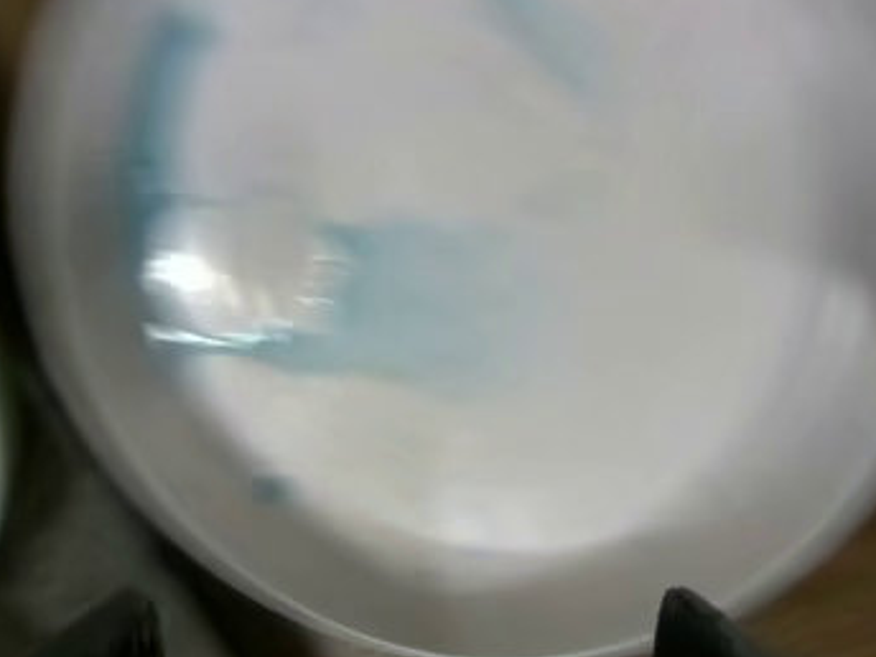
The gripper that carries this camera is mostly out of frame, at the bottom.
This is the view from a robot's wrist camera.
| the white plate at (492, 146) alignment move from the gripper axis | 0.7 inches to the right / 1.3 inches up. |
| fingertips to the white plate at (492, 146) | 4.2 inches. |
